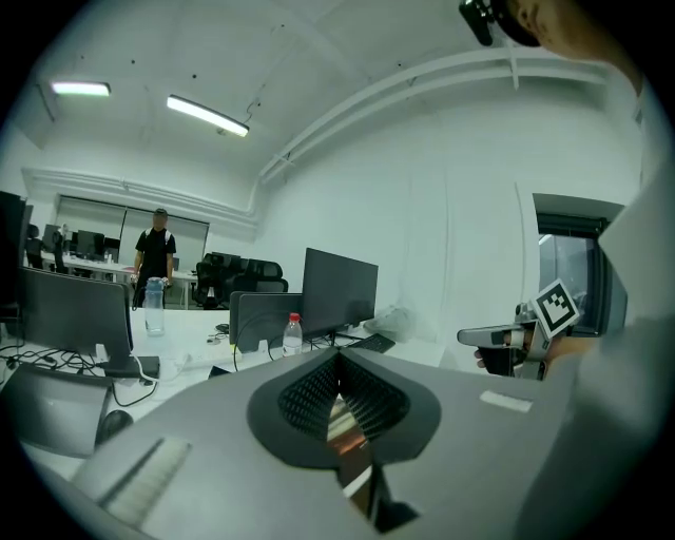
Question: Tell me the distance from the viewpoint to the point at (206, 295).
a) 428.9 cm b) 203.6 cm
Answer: b

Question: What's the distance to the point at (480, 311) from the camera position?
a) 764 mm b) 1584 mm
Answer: a

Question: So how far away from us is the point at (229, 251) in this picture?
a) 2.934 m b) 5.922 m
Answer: a

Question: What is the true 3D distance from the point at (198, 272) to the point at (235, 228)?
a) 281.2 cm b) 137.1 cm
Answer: b

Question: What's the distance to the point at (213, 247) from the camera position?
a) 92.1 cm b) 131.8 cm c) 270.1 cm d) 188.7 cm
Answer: c

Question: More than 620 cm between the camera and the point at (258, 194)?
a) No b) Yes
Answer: a

